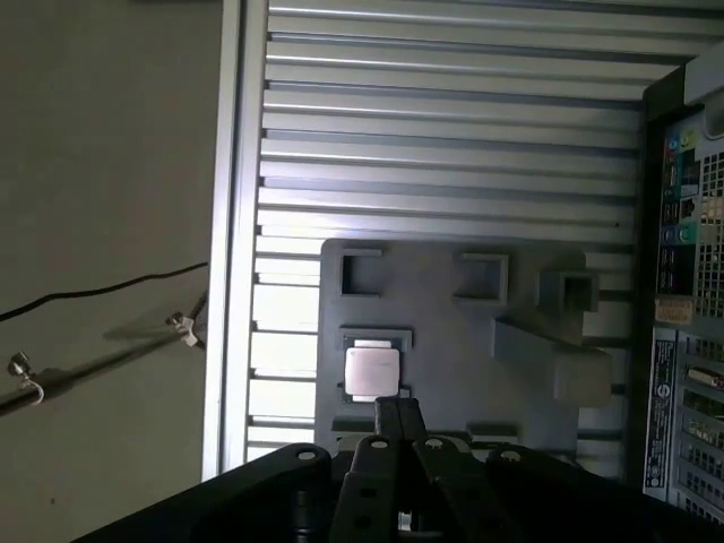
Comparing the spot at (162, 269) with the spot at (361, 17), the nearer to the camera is the spot at (361, 17).
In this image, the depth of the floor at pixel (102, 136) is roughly 1200 mm.
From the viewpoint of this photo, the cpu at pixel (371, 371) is 350 mm away.
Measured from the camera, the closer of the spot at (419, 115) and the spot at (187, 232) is the spot at (419, 115).
